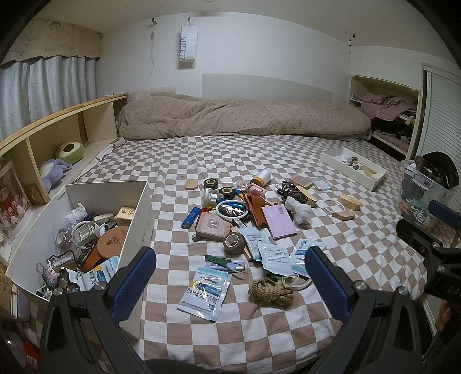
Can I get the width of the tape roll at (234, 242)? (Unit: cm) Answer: roughly 4.4 cm
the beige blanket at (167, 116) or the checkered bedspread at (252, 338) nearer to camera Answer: The checkered bedspread is nearer.
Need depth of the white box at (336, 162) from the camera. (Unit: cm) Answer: It's about 69.5 cm away.
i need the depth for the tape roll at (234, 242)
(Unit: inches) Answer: Around 14.2 in.
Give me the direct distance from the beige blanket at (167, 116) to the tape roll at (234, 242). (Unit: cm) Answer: Around 91.1 cm, point to point.
